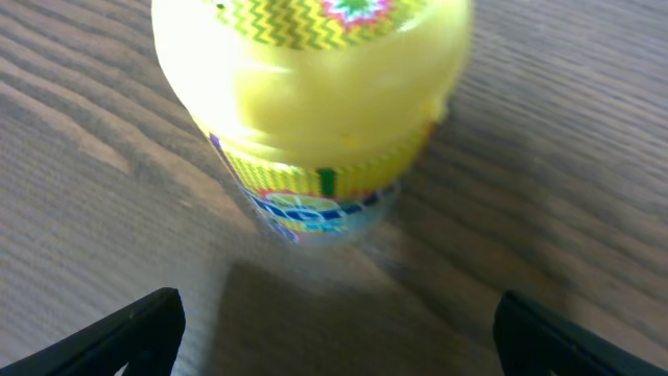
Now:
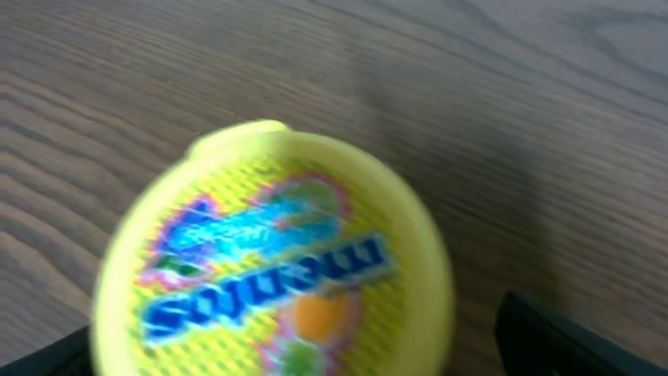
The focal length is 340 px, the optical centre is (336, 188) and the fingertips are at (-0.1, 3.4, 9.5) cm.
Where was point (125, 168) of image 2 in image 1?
[148, 46]
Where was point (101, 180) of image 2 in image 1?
[124, 55]
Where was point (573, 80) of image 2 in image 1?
out of view
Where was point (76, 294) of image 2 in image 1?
[107, 150]
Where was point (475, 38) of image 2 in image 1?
out of view
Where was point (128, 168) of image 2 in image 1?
[151, 46]
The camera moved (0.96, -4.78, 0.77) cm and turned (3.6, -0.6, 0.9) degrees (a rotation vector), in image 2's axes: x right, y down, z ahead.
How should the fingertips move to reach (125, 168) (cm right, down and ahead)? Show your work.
Same point in image 1: (148, 46)
Lens distortion: small
With the camera's turn undone = (148, 46) rotated by (-3.6, 0.6, -0.9) degrees = (155, 74)
Parallax in y = 74 - 168 = -94 px
Pixels from centre = 74 - 188 = -114 px
Depth = (focal length * move down - pixels from centre * move ahead) / parallax = (340 * (-4.78) - (-114) * 0.77) / (-94) = (-1625.2 - (-87.78)) / (-94) = -1537.42 / (-94) = 16.4 cm
Right of the camera = (x - centre x) * depth / focal length = (125 - 336) * 16.4 / 340 = -10.2 cm
Down from the camera = (y - centre y) * depth / focal length = (168 - 188) * 16.4 / 340 = -1.0 cm
From the fingertips = (right, down, depth) - fingertips = (-10.2, -1.0, 16.4) - (-0.1, 3.4, 9.5) = (-10.1, -4.4, 6.9) cm
If I closed now, would that point be between the fingertips? no
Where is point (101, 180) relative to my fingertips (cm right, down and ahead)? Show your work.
Same point in image 1: (124, 55)
Lens distortion: small
With the camera's turn undone = (124, 55) rotated by (-3.6, 0.6, -0.9) degrees = (132, 83)
Parallax in y = 83 - 180 = -97 px
Pixels from centre = 83 - 188 = -105 px
Depth = (focal length * move down - pixels from centre * move ahead) / parallax = (340 * (-4.78) - (-105) * 0.77) / (-97) = (-1625.2 - (-80.85)) / (-97) = -1544.35 / (-97) = 15.9 cm
Right of the camera = (x - centre x) * depth / focal length = (101 - 336) * 15.9 / 340 = -11.0 cm
Down from the camera = (y - centre y) * depth / focal length = (180 - 188) * 15.9 / 340 = -0.4 cm
From the fingertips = (right, down, depth) - fingertips = (-11.0, -0.4, 15.9) - (-0.1, 3.4, 9.5) = (-10.9, -3.8, 6.4) cm
If I closed now, would that point be between the fingertips? no
